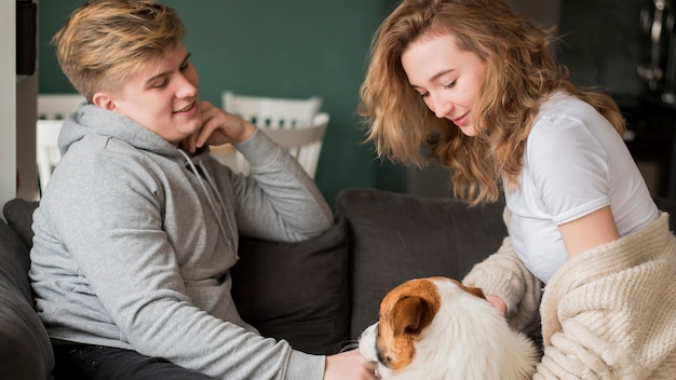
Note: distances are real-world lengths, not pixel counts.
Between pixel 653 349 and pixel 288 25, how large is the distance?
11.1 feet

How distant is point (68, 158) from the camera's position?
205cm

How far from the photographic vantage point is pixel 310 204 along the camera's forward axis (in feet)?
8.07

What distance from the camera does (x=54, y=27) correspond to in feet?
14.7

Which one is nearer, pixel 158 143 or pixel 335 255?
pixel 158 143

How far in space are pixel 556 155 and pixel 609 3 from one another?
352 cm

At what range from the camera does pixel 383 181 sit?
498cm

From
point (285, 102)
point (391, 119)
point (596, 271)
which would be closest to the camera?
point (596, 271)

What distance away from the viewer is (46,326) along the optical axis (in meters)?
2.05

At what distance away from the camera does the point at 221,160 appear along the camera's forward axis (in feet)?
11.8

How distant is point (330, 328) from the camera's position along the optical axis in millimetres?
2516

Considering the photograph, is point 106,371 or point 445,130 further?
point 445,130

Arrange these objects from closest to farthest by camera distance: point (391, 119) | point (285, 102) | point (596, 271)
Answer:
point (596, 271)
point (391, 119)
point (285, 102)

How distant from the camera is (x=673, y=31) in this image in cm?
488

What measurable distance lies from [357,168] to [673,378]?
3.33 metres

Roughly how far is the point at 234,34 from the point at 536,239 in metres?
3.08

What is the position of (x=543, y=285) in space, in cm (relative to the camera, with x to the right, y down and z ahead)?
(51, 24, 232)

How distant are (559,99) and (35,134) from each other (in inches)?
62.1

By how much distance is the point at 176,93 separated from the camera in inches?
82.7

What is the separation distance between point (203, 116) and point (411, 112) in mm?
520

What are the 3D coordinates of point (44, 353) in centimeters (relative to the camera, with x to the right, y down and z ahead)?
(-56, 31, 177)

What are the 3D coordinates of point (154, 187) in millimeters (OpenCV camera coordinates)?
(-400, -6, 2031)
